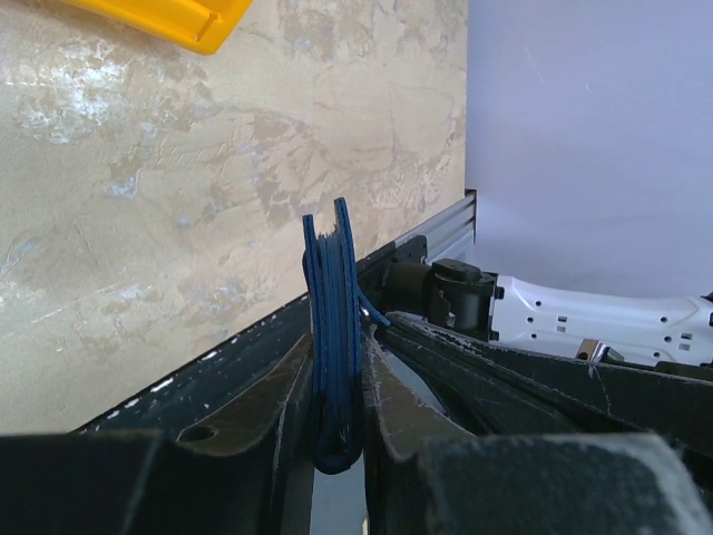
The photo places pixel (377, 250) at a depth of 0.541m.
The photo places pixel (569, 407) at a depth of 0.135m.
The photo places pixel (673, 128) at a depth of 0.567m.
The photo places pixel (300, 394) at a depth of 0.099m.
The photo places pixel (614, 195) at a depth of 0.638m.
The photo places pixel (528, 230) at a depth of 0.728m.
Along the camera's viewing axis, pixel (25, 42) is 0.222m out.
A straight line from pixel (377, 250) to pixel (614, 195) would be 0.378m long.
